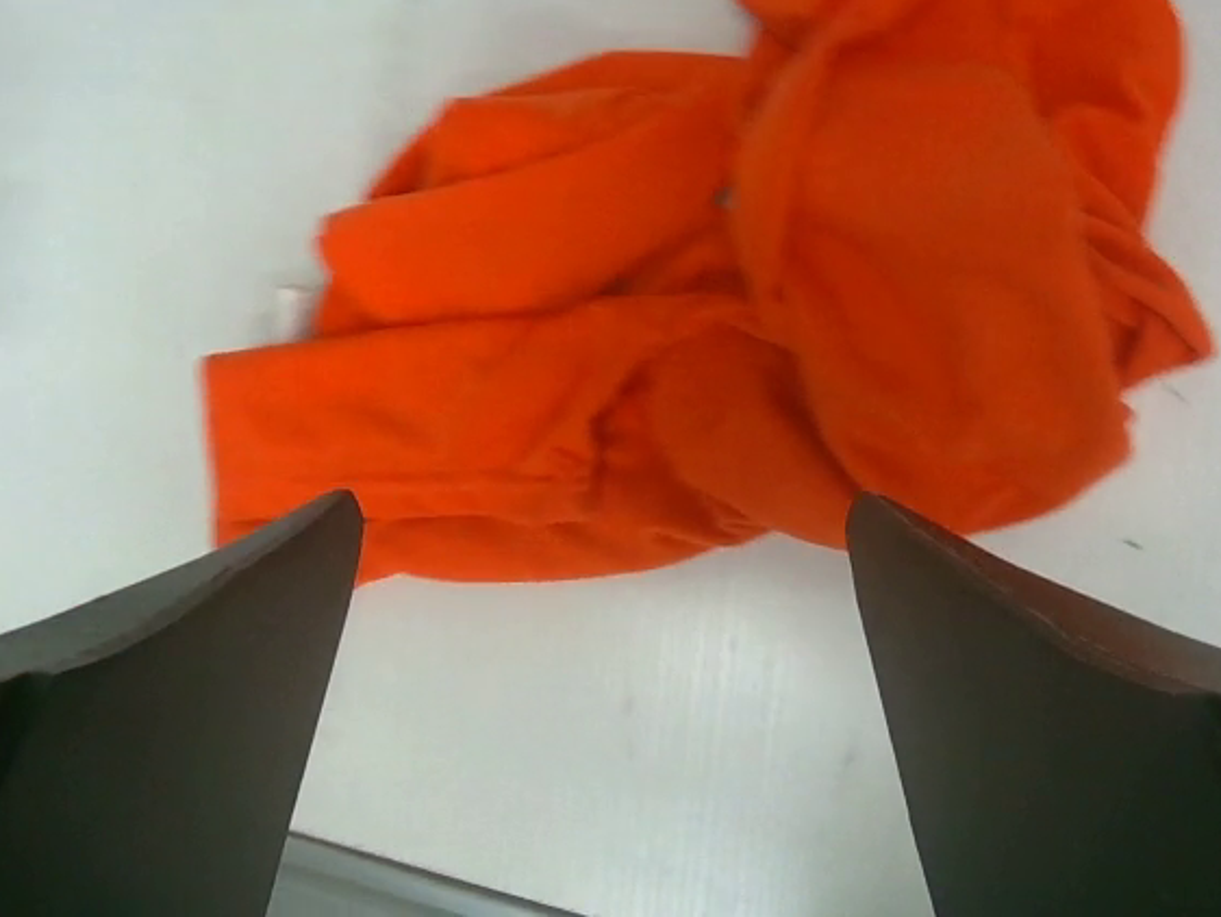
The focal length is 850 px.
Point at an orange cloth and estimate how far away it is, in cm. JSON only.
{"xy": [661, 303], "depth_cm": 27.6}
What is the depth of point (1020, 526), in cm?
28.2
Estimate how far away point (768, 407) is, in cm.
26.3
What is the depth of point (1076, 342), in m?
0.221
